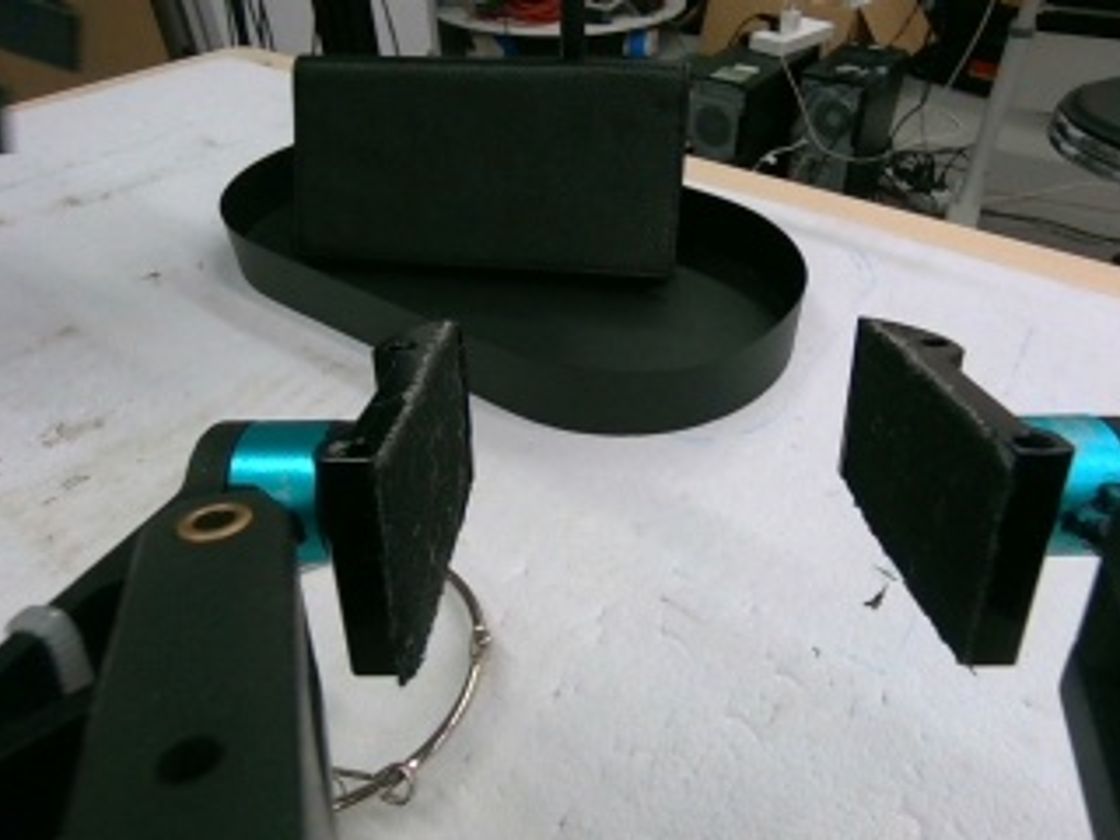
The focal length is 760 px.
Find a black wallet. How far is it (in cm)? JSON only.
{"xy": [481, 166], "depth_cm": 34.9}
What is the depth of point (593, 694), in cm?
20.2
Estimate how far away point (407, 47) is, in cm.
226.7
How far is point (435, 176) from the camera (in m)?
0.353
